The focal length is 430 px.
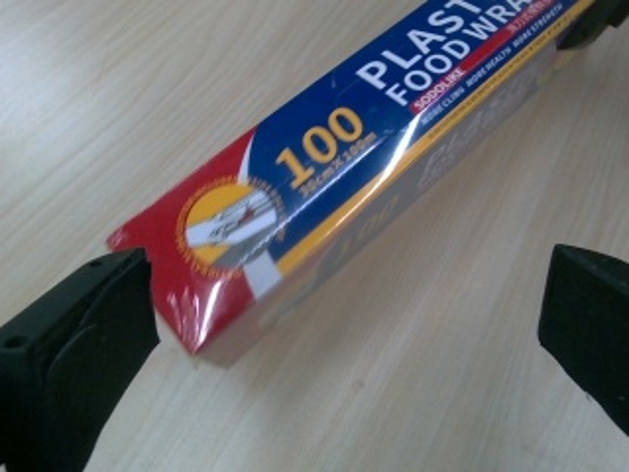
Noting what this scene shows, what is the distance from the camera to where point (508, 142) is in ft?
0.937

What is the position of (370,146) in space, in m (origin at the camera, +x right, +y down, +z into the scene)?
(0.020, -0.033, 0.157)

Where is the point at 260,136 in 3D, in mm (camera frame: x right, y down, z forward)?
(-21, -38, 162)

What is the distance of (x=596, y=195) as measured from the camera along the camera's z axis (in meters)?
0.270

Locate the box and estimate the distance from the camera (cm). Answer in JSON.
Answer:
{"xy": [301, 207], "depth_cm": 15.0}

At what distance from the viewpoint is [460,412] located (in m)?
0.209

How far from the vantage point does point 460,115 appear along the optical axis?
0.166 metres

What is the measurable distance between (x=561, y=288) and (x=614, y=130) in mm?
270

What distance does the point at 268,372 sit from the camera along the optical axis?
0.695 feet

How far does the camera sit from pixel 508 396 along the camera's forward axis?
21.4cm

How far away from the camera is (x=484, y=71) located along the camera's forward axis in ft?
0.556

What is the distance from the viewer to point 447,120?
164 millimetres

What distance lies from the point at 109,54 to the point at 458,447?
332 mm

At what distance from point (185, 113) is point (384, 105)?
0.167 meters

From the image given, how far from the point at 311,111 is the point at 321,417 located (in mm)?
141

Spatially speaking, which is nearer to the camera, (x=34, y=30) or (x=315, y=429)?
(x=315, y=429)

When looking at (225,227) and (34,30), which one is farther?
(34,30)

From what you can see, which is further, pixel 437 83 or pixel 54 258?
pixel 54 258
